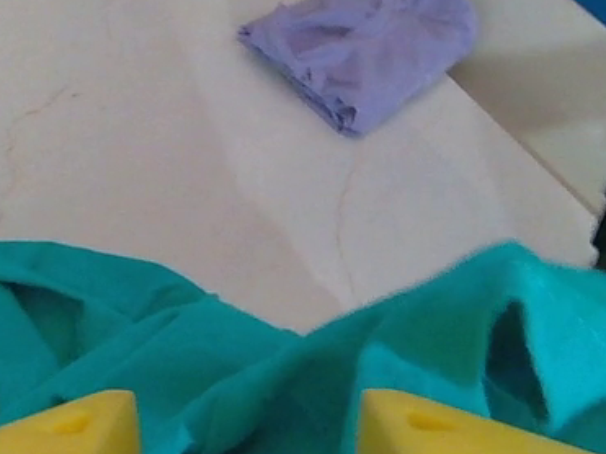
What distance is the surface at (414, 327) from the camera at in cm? 10 cm
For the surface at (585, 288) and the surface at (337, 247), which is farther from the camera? the surface at (337, 247)
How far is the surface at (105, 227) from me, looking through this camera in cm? 44 cm
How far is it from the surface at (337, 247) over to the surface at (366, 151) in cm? 12 cm
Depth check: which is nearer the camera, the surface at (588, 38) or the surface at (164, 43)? the surface at (164, 43)
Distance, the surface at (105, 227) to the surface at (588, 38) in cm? 52 cm
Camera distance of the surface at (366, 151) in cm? 60 cm
